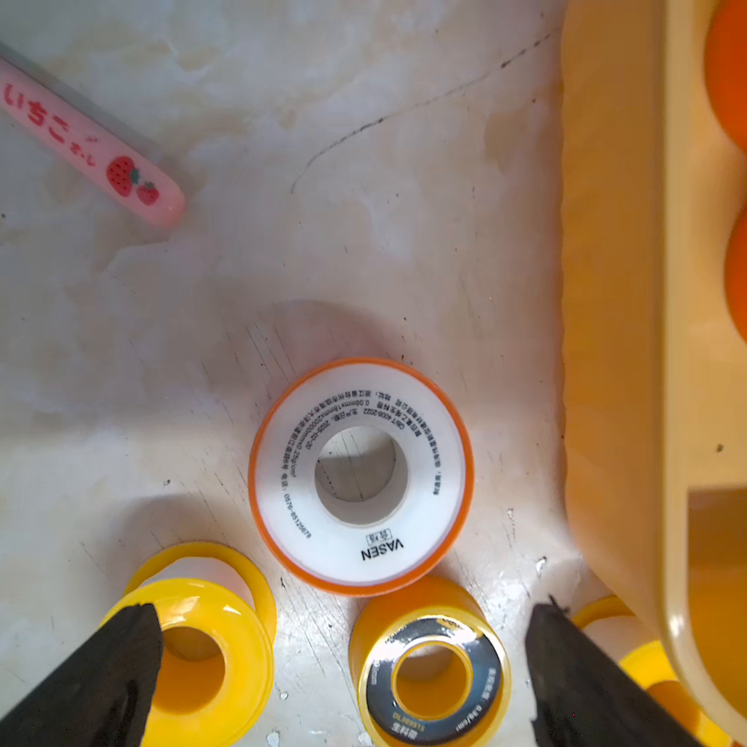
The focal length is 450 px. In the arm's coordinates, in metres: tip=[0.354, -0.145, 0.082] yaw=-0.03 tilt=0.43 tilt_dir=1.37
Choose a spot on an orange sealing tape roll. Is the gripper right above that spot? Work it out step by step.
Orange sealing tape roll: pixel (360, 475)
Going straight down, the gripper lands at: (320, 549)
Error right in the picture ≈ 0.016 m
Error up in the picture ≈ 0.016 m
Picture right, in the arm's axes = (cos(yaw), sin(yaw)) = (cos(-0.03), sin(-0.03)) = (1.000, -0.030)
Picture up, in the arm's axes = (-sin(yaw), cos(yaw)) = (0.030, 1.000)
Move = error right · picture right + error up · picture up = 0.016 · (1.000, -0.030) + 0.016 · (0.030, 1.000) = (0.016, 0.016) m
Goal = tip + move = (0.354, -0.145) + (0.016, 0.016) = (0.370, -0.129) m
Distance to move = √(0.016² + 0.016²) = 0.023 m
Lined up (within 0.02 m)? 0.023 ≥ 0.02, so no
